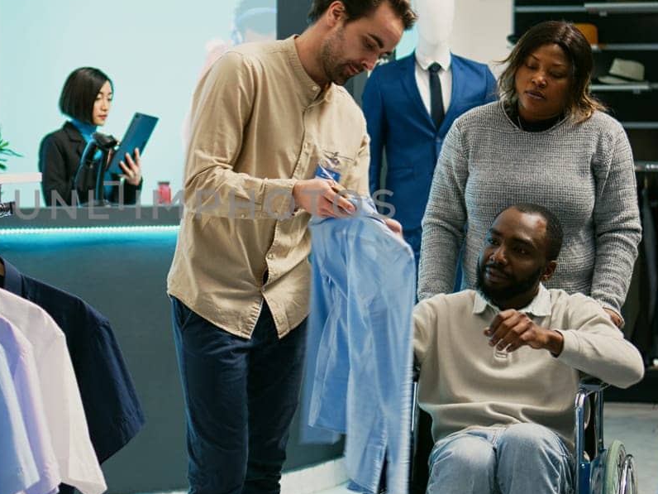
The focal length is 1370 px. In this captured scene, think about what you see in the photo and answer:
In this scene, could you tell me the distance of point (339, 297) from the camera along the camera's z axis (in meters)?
2.89

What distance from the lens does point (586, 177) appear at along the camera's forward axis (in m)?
3.20

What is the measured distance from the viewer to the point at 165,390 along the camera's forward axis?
15.3 ft

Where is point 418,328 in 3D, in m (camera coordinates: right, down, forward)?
(0.19, 0.17, 2.97)

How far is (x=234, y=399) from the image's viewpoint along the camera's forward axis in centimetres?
285

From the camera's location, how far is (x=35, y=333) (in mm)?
2466

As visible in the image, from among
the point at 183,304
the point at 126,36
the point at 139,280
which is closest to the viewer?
the point at 183,304

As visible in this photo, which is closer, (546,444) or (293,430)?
(546,444)

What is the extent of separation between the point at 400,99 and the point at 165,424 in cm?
144

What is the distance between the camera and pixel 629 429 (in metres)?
6.71

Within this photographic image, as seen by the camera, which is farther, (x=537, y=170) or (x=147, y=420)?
(x=147, y=420)

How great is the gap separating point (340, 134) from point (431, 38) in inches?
85.5

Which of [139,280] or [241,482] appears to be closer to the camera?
[241,482]

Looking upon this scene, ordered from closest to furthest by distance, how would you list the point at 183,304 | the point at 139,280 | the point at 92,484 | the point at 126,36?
the point at 92,484
the point at 183,304
the point at 139,280
the point at 126,36

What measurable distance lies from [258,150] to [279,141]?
0.05 meters

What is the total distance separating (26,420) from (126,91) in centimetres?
812

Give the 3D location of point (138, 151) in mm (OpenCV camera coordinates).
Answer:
(-703, -354, 5029)

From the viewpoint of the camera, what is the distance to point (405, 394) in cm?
269

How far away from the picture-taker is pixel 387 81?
506 centimetres

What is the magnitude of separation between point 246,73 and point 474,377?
807 mm

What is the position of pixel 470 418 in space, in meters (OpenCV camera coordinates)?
(0.29, 0.36, 2.93)

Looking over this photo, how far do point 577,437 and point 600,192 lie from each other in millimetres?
652

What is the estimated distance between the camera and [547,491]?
8.91ft
